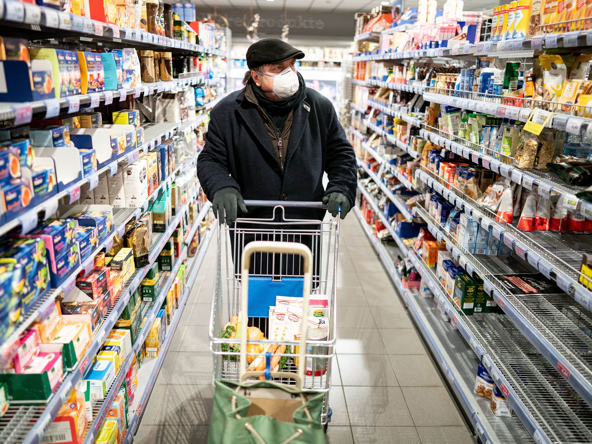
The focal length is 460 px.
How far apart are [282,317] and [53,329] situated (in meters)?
0.96

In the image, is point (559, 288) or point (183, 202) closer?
point (559, 288)

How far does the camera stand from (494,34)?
2.82m

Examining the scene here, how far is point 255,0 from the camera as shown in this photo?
417 inches

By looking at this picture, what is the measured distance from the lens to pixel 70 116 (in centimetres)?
241

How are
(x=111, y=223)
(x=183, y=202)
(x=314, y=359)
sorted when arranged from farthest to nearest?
1. (x=183, y=202)
2. (x=111, y=223)
3. (x=314, y=359)

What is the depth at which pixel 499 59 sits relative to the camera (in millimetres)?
3200

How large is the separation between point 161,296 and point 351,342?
5.07ft

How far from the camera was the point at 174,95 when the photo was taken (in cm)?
438

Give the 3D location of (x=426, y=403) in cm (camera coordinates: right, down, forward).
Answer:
(86, 119, 307)

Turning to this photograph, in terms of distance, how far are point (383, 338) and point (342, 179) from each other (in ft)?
5.98

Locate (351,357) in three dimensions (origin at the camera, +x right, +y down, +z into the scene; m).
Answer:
(0.42, 1.03, 3.55)

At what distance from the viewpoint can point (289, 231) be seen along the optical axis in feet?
7.07

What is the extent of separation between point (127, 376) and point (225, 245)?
3.72ft

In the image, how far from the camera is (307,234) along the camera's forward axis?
85.9 inches

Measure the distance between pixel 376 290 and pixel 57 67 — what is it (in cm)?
366

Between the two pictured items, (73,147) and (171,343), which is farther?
(171,343)

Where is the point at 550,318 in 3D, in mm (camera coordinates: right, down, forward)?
(1294, 491, 2376)

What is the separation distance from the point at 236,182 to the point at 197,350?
1775 mm

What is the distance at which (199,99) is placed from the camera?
5.52m

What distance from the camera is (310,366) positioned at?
2080mm

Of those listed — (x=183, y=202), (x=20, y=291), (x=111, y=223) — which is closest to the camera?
(x=20, y=291)

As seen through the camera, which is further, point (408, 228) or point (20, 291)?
point (408, 228)
